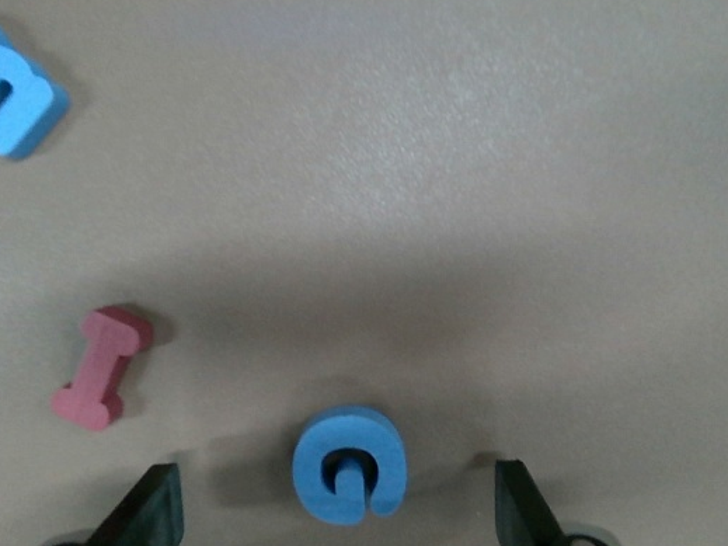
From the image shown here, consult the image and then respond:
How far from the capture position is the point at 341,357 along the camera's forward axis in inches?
5.96

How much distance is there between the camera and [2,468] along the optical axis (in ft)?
0.517

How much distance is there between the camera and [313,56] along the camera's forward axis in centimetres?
14.4

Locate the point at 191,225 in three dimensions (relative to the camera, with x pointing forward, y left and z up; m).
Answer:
(0.149, 0.047, 0.013)

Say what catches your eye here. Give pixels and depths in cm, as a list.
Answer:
- blue G-shaped letter [348,463]: 15.0 cm
- red letter [101,368]: 14.6 cm

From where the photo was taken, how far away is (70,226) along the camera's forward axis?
5.92 inches

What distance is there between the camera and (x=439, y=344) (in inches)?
5.91

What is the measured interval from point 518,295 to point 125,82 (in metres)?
0.121

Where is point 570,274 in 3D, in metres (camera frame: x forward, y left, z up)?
(0.147, -0.056, 0.000)

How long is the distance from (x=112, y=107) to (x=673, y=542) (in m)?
0.199

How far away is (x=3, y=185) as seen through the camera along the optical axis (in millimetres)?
150

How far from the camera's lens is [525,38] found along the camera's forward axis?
14.1 cm

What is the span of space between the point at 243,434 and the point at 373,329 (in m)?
0.048

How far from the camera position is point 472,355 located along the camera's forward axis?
0.150 meters

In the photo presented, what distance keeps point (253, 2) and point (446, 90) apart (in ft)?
0.184
